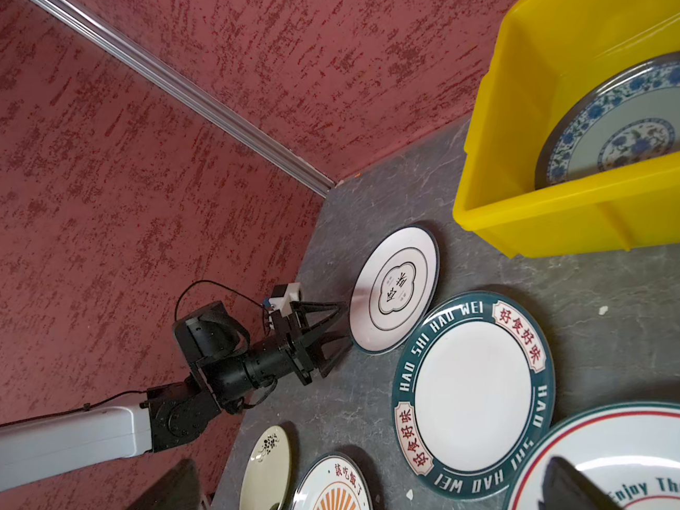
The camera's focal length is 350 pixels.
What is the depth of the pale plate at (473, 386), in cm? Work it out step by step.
Physical size ≈ 17.5 cm
Edges: (414, 472), (527, 314)
Size in the image = sqrt((527 - 414)^2 + (472 - 314)^2) = 194 px
Depth = focal length * physical size / size in the image = 350 * 17.5 / 194 = 31.6 cm
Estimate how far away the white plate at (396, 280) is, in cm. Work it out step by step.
Physical size ≈ 18.1 cm
Edges: (363, 350), (424, 228)
Size in the image = sqrt((424 - 363)^2 + (350 - 228)^2) = 136 px
Depth = focal length * physical size / size in the image = 350 * 18.1 / 136 = 46.6 cm
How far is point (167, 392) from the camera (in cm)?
43.6
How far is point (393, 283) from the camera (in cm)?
51.1
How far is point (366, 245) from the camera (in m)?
0.63
